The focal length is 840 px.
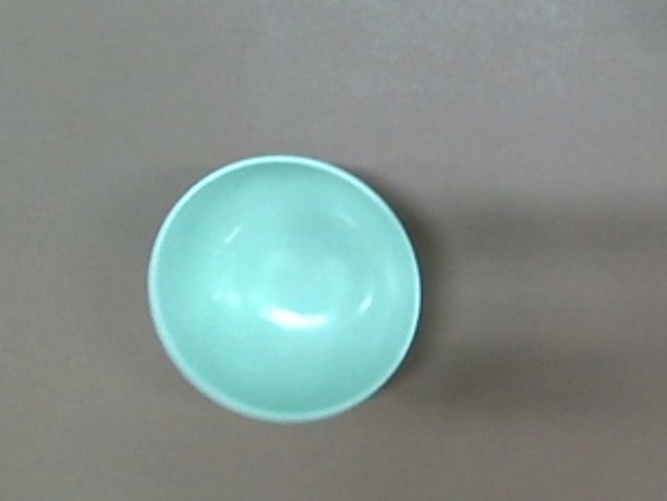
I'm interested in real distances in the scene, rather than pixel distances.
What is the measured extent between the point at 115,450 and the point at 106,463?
0.01 metres

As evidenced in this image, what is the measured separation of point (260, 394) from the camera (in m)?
0.45

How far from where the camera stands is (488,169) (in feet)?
1.47

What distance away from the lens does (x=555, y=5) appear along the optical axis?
42.4 centimetres

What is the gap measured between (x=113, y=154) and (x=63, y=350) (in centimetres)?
11.9

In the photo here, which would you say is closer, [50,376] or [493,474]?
[493,474]

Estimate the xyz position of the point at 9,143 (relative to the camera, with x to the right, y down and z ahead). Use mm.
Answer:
(-175, -59, 494)

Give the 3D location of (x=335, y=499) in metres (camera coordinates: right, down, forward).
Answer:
(0.002, 0.148, 0.499)

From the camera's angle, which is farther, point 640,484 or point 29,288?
point 29,288

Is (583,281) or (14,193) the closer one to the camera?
(583,281)

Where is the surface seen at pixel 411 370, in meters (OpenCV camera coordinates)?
(0.045, 0.069, 0.477)

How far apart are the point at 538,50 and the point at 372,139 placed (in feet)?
0.33

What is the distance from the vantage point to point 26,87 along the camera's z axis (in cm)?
48.6

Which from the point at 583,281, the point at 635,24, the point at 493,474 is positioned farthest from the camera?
the point at 493,474

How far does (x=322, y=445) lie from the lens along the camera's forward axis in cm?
49.5

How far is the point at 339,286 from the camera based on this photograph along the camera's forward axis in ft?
1.52

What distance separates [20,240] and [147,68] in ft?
0.41

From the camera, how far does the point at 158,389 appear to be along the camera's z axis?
50.8 cm

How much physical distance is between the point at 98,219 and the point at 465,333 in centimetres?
21.5

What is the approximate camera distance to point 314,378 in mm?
456

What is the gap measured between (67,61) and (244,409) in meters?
0.21

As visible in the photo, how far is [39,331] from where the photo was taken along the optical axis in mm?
513

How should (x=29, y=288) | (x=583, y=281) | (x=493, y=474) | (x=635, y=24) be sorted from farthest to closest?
(x=29, y=288), (x=493, y=474), (x=583, y=281), (x=635, y=24)
